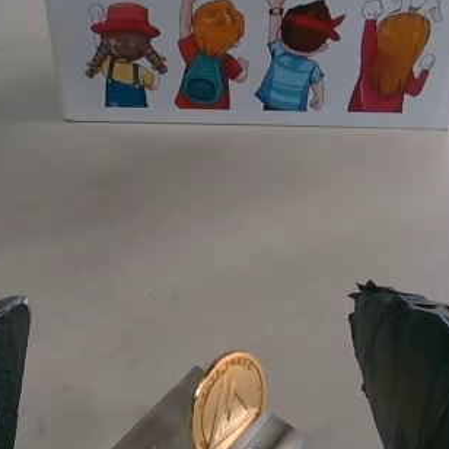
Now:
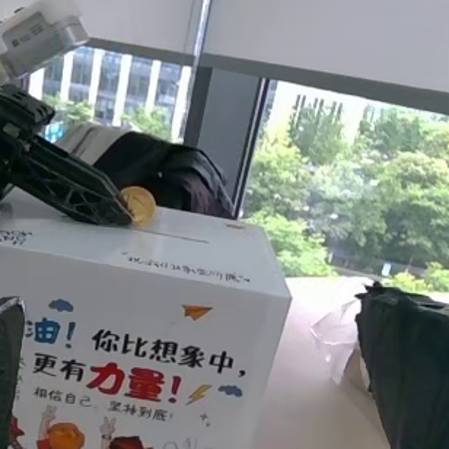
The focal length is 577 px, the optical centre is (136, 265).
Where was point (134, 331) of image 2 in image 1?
out of view
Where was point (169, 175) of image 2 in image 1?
out of view
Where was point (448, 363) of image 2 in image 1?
on the gripper
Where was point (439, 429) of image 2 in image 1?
on the gripper
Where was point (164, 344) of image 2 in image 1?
out of view
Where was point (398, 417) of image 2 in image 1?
on the gripper
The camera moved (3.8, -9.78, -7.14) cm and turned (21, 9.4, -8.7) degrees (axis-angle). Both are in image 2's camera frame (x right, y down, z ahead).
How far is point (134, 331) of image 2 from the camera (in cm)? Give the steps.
Same point in image 1: out of view, so can't triangulate
Depth ≈ 29.3 cm
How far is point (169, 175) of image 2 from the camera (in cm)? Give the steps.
Same point in image 1: out of view, so can't triangulate
Depth ≈ 80.7 cm
